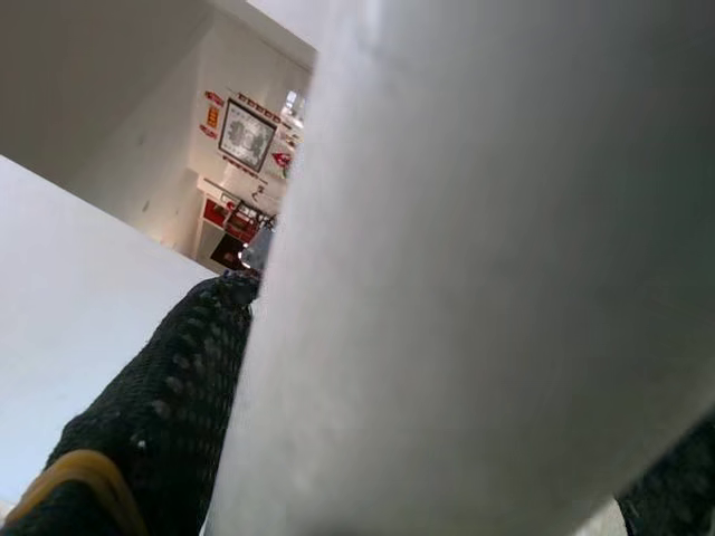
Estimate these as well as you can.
### Let me know the depth of pixel (x=191, y=310). Report lengths in centimetres.
7.1 cm

### Let me know the depth of pixel (x=413, y=382). Report lengths in centimetres.
6.1 cm

### Let me know the depth of pixel (x=355, y=160). Report lengths in centimetres.
6.2 cm

### Let me know the depth of pixel (x=415, y=353). Report lengths in centimetres.
6.1 cm

### Let me know the depth of pixel (x=160, y=353). Report lengths in centimetres.
6.4 cm

